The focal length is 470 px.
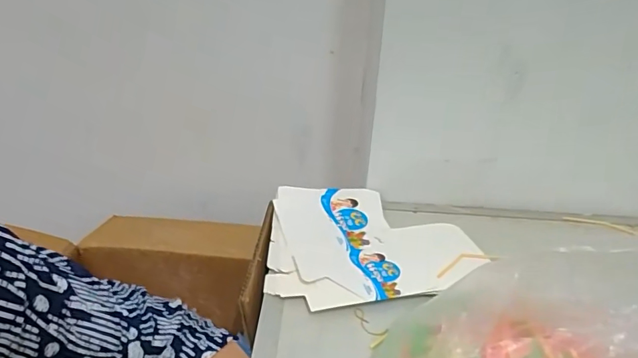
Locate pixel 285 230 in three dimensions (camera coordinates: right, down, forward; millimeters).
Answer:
(-49, 74, 671)

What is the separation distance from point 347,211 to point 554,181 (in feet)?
1.30

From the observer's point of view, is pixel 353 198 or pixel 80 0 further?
pixel 80 0

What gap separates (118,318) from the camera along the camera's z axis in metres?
0.29

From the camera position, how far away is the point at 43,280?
9.69 inches

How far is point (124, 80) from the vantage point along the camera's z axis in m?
1.04

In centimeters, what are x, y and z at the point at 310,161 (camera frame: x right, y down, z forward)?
(-2.0, -3.8, 103.2)

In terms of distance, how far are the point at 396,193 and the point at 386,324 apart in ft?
1.29

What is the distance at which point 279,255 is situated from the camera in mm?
623

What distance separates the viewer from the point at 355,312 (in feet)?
1.78

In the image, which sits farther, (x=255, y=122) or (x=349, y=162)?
(x=255, y=122)

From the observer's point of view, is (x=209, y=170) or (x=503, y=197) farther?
(x=209, y=170)

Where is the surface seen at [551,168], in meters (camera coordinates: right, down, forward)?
(0.405, -0.018, 0.830)

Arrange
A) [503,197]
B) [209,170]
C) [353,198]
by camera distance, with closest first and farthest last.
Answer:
[353,198] → [503,197] → [209,170]

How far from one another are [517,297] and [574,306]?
4.7cm

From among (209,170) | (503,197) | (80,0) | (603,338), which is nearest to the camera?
(603,338)

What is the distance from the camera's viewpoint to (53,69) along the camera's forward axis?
1.01 metres

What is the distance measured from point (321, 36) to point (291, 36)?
0.07m

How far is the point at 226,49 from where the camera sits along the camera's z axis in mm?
1005

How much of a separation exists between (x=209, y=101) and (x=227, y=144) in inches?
4.42

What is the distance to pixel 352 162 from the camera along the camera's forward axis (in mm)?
949

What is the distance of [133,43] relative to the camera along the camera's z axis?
0.99 metres

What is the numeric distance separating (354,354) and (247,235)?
1.383 ft
